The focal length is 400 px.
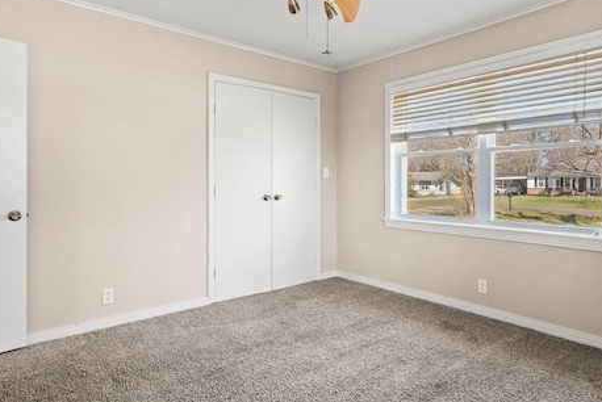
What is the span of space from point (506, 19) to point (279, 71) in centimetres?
223

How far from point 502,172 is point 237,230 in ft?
8.18

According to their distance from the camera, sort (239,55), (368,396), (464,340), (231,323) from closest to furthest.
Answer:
(368,396), (464,340), (231,323), (239,55)

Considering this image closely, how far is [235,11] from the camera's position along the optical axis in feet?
10.1

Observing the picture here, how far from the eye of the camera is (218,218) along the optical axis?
3.84 m

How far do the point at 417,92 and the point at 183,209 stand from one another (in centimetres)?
247

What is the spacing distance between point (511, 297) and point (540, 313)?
23 centimetres

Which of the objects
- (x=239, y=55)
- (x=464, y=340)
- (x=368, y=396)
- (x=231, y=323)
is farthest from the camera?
(x=239, y=55)

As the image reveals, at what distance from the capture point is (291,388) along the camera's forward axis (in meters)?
2.28

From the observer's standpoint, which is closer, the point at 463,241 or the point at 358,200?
the point at 463,241

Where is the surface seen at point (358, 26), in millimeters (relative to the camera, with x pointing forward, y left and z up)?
(3312, -499, 1509)

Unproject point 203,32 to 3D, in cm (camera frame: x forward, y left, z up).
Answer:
(357, 87, 152)

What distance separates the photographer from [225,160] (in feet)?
12.6

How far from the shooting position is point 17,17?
2.85 metres

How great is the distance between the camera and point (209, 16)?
3.19 meters

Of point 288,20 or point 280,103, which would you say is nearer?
point 288,20

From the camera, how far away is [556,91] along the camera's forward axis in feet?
8.98

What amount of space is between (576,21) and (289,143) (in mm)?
2759

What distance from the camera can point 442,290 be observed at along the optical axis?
3.60 m

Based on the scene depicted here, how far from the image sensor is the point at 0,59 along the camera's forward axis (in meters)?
2.71

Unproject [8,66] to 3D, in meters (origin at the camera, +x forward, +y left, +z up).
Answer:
(2.74, 1.90, 0.89)

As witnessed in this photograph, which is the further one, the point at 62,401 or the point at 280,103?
the point at 280,103

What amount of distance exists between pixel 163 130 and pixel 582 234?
11.1 ft
